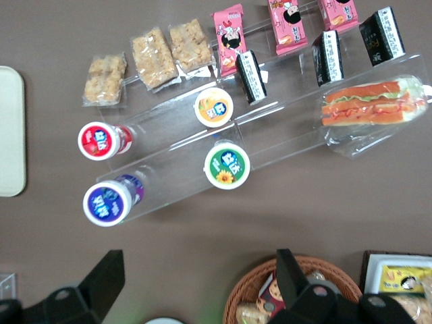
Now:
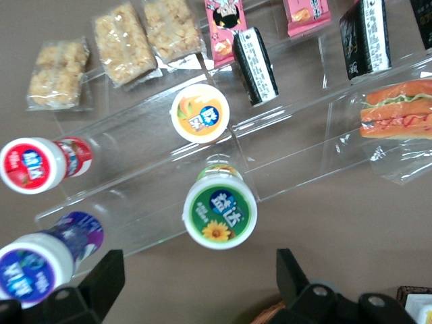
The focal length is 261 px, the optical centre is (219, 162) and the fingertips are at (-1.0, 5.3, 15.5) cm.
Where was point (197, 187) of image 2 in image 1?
[213, 149]
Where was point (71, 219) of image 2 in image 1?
[125, 177]
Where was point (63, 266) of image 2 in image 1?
[127, 200]
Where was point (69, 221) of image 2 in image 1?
[123, 178]
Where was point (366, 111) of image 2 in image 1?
[325, 107]
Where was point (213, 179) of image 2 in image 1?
[223, 144]
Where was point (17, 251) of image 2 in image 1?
[101, 188]
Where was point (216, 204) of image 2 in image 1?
[224, 159]
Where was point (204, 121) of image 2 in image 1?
[216, 112]
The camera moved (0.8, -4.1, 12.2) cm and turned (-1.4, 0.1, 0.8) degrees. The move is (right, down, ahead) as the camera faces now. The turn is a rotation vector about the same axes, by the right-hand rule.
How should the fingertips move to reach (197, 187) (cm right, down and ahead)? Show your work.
Match in image 1: (213, 149)
Lens distortion: small
Without the rotation = (213, 149) rotated by (1.4, -0.1, -0.8) degrees = (212, 143)
Shift in y = 143 − 187 = -44 px
Pixels from centre = 143 − 162 = -19 px
Depth = (focal length × move down − pixels from centre × move ahead) / shift = (261 × (-4.1) − (-19) × 12.2) / (-44) = (-1070.1 − (-231.8)) / (-44) = -838.3 / (-44) = 19.1 cm
Right of the camera = (x − centre x) × depth / focal length = (197 − 219) × 19.1 / 261 = -1.6 cm
Down from the camera = (y − centre y) × depth / focal length = (187 − 162) × 19.1 / 261 = 1.8 cm
Offset = (right, down, depth) − fingertips = (-1.6, 1.8, 19.1) − (-1.0, 5.3, 15.5) = (-0.6, -3.5, 3.6) cm
Is that point where the fingertips would close? no
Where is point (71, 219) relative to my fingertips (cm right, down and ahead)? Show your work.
Match in image 1: (125, 177)
Lens distortion: small
Without the rotation = (125, 177) rotated by (1.4, -0.1, -0.8) degrees = (125, 172)
Shift in x = 125 − 71 = 54 px
Pixels from centre = 125 − 219 = -94 px
Depth = (focal length × move right − pixels from centre × move ahead) / shift = (261 × 0.8 − (-94) × 12.2) / 54 = (208.8 − (-1146.8)) / 54 = 1355.6 / 54 = 25.1 cm
Right of the camera = (x − centre x) × depth / focal length = (71 − 219) × 25.1 / 261 = -14.2 cm
Down from the camera = (y − centre y) × depth / focal length = (219 − 162) × 25.1 / 261 = 5.5 cm
Offset = (right, down, depth) − fingertips = (-14.2, 5.5, 25.1) − (-1.0, 5.3, 15.5) = (-13.2, 0.2, 9.6) cm
Is that point where the fingertips would close? no
